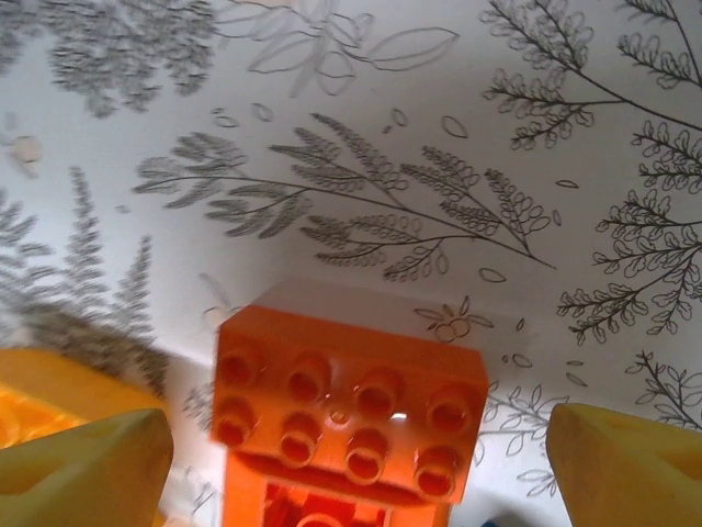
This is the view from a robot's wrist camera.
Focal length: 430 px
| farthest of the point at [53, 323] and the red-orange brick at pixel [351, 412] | the point at [53, 323] |
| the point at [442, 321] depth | 4 inches |
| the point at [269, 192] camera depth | 4 inches |
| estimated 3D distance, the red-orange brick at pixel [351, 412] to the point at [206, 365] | 2 inches |
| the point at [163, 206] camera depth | 5 inches |
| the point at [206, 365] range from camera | 5 inches |
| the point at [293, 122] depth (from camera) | 4 inches |
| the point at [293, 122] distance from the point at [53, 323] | 4 inches |
